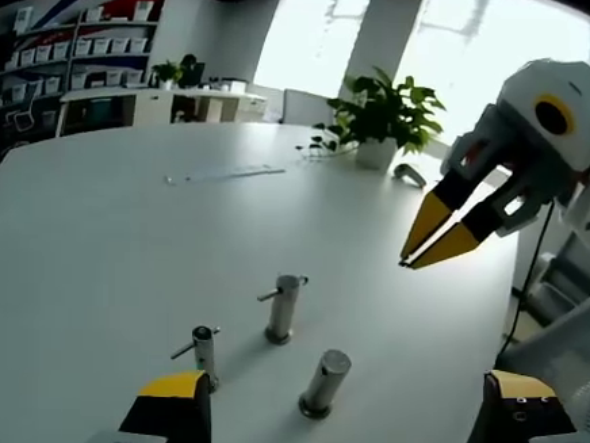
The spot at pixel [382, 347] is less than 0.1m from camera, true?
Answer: No
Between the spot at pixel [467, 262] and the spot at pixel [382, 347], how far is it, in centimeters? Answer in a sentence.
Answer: In the real scene, the spot at pixel [382, 347] and the spot at pixel [467, 262] are separated by 33.8cm, point to point.
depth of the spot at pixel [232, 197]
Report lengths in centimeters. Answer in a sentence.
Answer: Relative to the camera, the spot at pixel [232, 197] sits at a depth of 50.7cm.
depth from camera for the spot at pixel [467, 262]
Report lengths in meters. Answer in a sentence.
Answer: Looking through the camera, the spot at pixel [467, 262] is about 0.484m away.
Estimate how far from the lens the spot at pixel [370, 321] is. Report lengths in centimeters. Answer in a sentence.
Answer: Relative to the camera, the spot at pixel [370, 321] sits at a depth of 29.2cm.
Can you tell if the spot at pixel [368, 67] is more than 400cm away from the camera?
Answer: No
